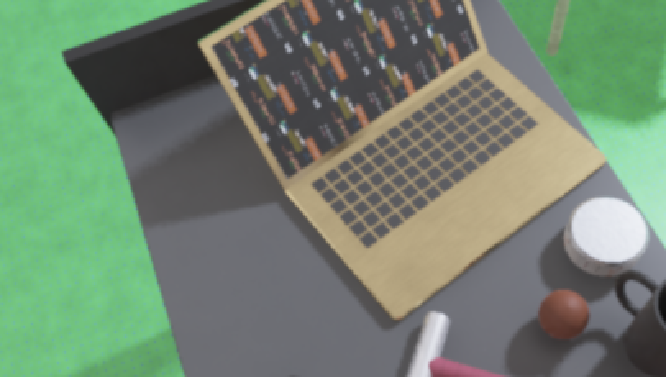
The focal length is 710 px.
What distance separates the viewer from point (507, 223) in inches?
31.42

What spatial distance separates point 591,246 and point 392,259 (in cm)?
21.5

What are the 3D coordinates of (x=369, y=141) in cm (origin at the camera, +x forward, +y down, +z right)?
(87.6, -5.7, 4.6)

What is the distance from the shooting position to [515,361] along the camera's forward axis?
2.393ft

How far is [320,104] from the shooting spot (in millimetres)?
844

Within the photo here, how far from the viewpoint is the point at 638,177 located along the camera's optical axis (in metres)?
1.61

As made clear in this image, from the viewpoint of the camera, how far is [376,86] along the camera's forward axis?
2.851ft

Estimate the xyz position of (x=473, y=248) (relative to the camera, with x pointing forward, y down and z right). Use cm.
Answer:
(78.8, 6.7, 15.7)

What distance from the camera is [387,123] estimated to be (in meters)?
0.89

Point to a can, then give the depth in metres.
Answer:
(606, 236), 0.751 metres

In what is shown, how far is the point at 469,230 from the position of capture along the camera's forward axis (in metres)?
0.80

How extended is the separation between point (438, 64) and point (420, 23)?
58 millimetres

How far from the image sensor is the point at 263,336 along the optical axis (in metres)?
0.78
